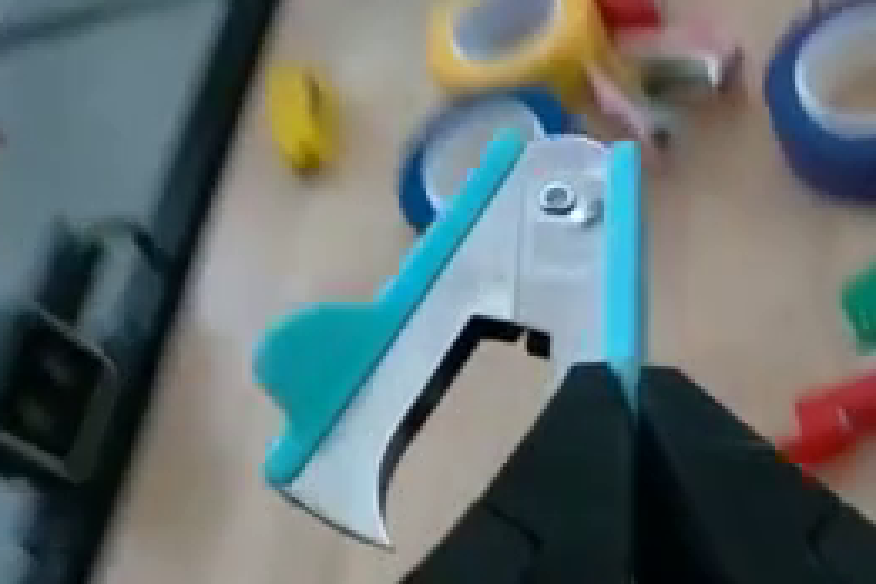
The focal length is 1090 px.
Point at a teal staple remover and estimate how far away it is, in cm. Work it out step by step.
Pixel: (521, 266)
Edges: (294, 499), (640, 202)
Span in the image = √((640 - 294)² + (499 - 202)²) = 456 px
Actual span ≈ 5.1 cm
Distance = focal length × actual span / span in the image = 1090 × 5.1 / 456 = 12.2 cm
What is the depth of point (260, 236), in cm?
39.6
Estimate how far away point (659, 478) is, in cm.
8.4
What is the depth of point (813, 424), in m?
0.26
